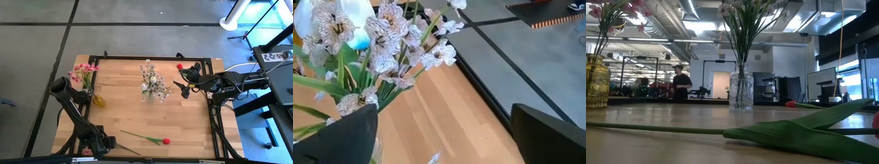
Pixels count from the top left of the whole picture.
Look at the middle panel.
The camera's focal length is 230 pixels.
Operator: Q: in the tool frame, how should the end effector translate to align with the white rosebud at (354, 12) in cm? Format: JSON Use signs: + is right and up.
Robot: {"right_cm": -6.3, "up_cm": 4.1}
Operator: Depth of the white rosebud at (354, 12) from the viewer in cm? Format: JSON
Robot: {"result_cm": 17.5}
